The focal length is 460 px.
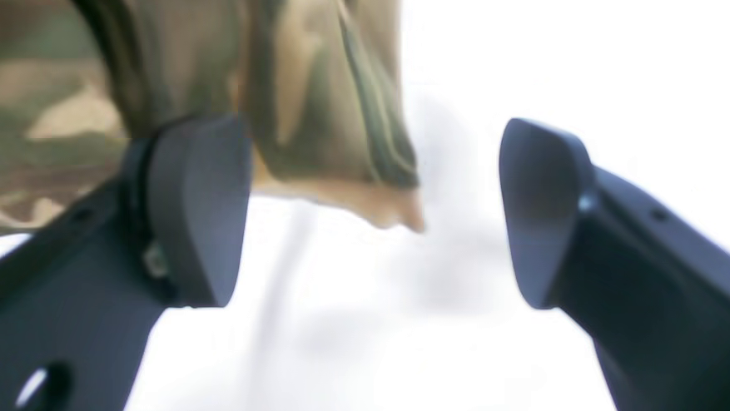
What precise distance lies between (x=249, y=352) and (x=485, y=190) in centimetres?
12.1

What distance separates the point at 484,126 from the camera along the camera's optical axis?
0.549 ft

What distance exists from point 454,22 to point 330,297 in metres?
0.12

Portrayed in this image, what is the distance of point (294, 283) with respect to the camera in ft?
0.62

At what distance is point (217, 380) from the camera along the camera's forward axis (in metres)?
0.20

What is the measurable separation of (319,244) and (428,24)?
0.305 feet

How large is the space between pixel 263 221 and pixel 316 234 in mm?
22

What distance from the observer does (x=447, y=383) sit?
0.20 metres

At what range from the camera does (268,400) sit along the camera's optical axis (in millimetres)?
205

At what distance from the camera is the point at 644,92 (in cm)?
15.7

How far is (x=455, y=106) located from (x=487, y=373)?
110 millimetres

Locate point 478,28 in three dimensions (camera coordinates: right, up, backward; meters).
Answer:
(0.041, 0.063, -0.158)

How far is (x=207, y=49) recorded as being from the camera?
0.15 m

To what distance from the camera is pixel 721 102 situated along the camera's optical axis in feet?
0.51

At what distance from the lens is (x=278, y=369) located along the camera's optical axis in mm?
202

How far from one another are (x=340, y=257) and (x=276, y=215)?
0.099ft

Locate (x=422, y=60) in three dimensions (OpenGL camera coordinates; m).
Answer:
(0.021, 0.053, -0.163)

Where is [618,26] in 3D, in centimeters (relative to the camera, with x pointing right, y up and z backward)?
(8.8, 6.2, -15.2)
